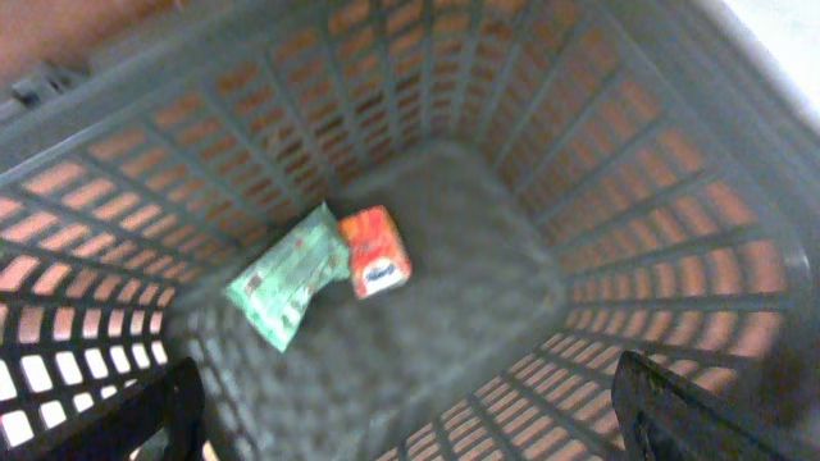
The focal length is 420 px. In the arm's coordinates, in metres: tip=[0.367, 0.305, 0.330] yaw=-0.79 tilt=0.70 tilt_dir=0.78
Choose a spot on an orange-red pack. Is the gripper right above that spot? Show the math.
Orange-red pack: at (379, 263)
Where the gripper would land: (409, 346)
Offset right in the picture ≈ -0.029 m
Offset up in the picture ≈ 0.074 m
Picture right, in the arm's axes = (cos(yaw), sin(yaw)) = (cos(-0.79), sin(-0.79)) = (0.704, -0.710)
Picture up, in the arm's axes = (-sin(yaw), cos(yaw)) = (0.710, 0.704)
Move = offset right × picture right + offset up × picture up = -0.029 × (0.704, -0.710) + 0.074 × (0.710, 0.704) = (0.032, 0.073) m
Target = tip + move = (0.367, 0.305) + (0.032, 0.073) = (0.399, 0.378) m
Length of the move = √(0.032² + 0.073²) = 0.080 m
Lined up (within 0.02 m)? 0.080 ≥ 0.02, so no
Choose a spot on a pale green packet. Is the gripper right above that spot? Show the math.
Pale green packet: at (303, 263)
Where the gripper would land: (409, 346)
Offset right in the picture ≈ -0.097 m
Offset up in the picture ≈ 0.071 m
Picture right, in the arm's axes = (cos(yaw), sin(yaw)) = (cos(-0.79), sin(-0.79)) = (0.704, -0.710)
Picture up, in the arm's axes = (-sin(yaw), cos(yaw)) = (0.710, 0.704)
Move = offset right × picture right + offset up × picture up = -0.097 × (0.704, -0.710) + 0.071 × (0.710, 0.704) = (-0.018, 0.119) m
Target = tip + move = (0.367, 0.305) + (-0.018, 0.119) = (0.349, 0.424) m
Length of the move = √((-0.018)² + 0.119²) = 0.120 m
Lined up (within 0.02 m)? 0.120 ≥ 0.02, so no
